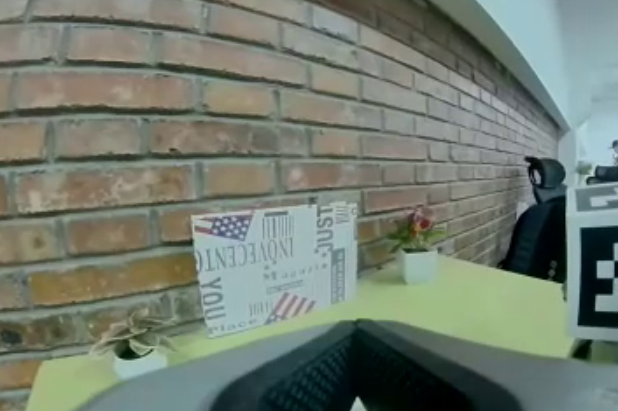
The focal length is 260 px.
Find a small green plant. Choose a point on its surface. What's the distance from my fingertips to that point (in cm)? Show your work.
Where the fingertips would meet: at (366, 316), depth ≈ 11.0 cm
Small green plant: at (415, 235), depth ≈ 49.3 cm
Ahead = object depth - fingertip depth = 49.3 - 11.0 = 38.3 cm
Right of the fingertips ≈ 12.2 cm
Down from the fingertips ≈ 2.4 cm
Distance = sqrt(ahead^2 + right^2 + down^2) = sqrt(38.3^2 + 12.2^2 + 2.4^2) = 40.3 cm
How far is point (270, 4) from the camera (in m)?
0.370
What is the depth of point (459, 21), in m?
0.686
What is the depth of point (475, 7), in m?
0.592
